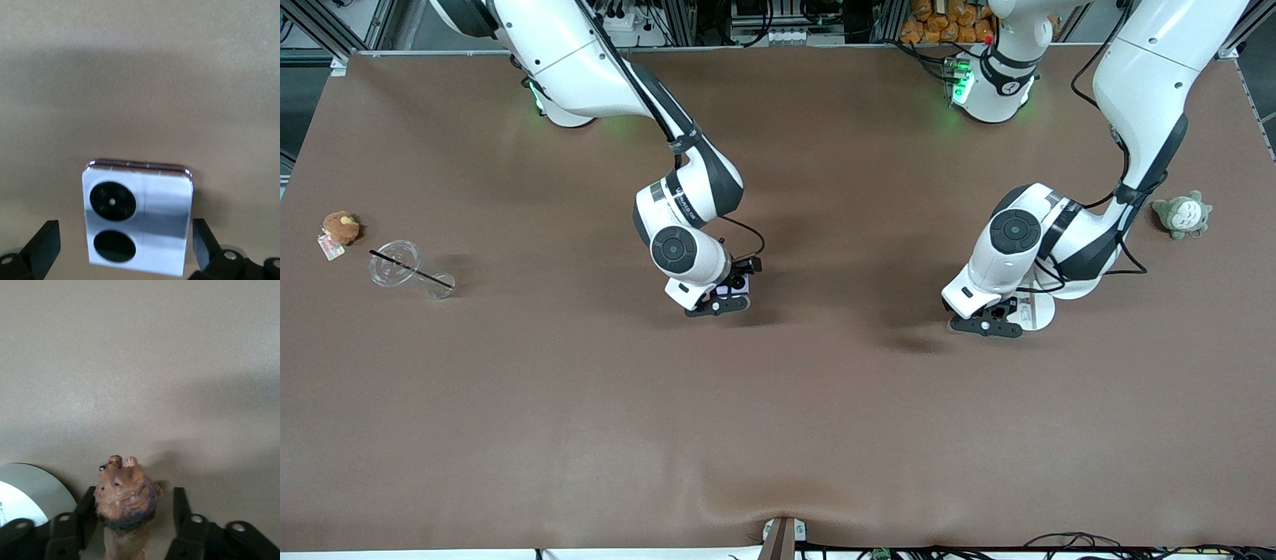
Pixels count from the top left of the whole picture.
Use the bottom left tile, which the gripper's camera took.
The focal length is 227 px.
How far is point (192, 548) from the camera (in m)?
0.09
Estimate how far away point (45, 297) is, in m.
0.18
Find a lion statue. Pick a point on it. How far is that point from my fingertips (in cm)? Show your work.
Where the fingertips would meet: at (136, 507), depth ~ 16.4 cm
Lion statue: at (126, 501), depth ~ 11.3 cm
Forward = object depth - fingertip depth = 11.3 - 16.4 = -5.1 cm
Right of the fingertips ~ -0.2 cm
Down from the fingertips ~ -2.2 cm
Total distance = sqrt(forward**2 + right**2 + down**2) = sqrt((-5.1)**2 + (-0.2)**2 + (-2.2)**2) = 5.6 cm
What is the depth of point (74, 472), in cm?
19.4
